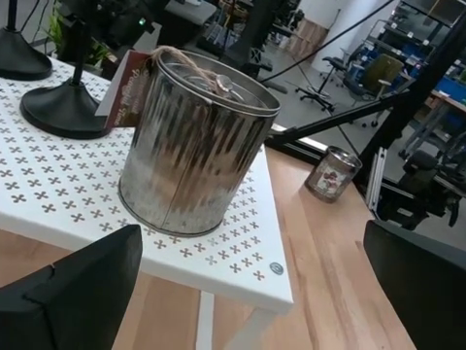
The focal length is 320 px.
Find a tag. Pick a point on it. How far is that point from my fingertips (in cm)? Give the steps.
Where the fingertips would meet: at (251, 233), depth ≈ 11.0 cm
Tag: at (123, 101), depth ≈ 18.8 cm
Forward = object depth − fingertip depth = 18.8 − 11.0 = 7.8 cm
Right of the fingertips ≈ -6.9 cm
Down from the fingertips ≈ -6.5 cm
Straight-line distance = √(forward² + right² + down²) = √(7.8² + (-6.9)² + (-6.5)²) = 12.3 cm
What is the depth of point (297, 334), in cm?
34.5
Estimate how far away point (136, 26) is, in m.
0.421
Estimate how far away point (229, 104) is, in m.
0.151
